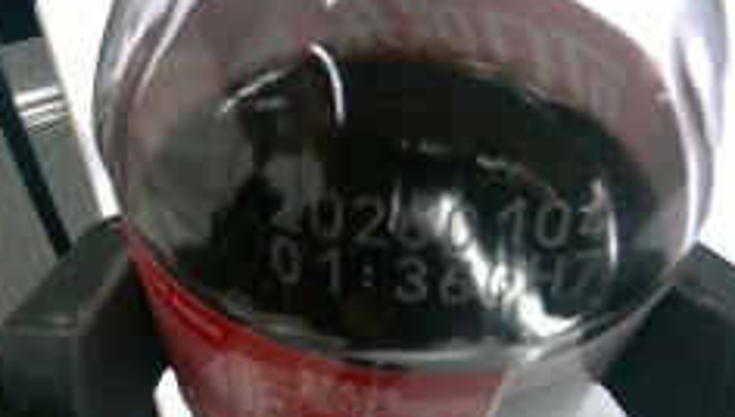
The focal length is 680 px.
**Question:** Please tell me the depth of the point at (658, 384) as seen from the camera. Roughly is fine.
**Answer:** 3 inches

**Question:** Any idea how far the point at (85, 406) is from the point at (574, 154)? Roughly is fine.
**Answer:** 2 inches

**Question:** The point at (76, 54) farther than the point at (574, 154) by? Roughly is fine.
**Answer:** 11 inches

